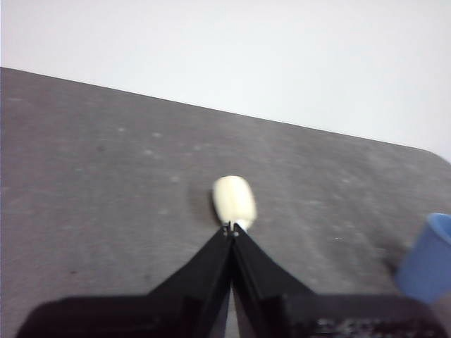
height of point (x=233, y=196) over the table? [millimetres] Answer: It's 44 millimetres up.
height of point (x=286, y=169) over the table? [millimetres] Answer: Its height is 0 millimetres.
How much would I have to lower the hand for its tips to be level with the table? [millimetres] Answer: I'd estimate 195 millimetres.
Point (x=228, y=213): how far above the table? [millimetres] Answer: It's 26 millimetres up.
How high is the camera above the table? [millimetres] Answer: The camera is at 282 millimetres.
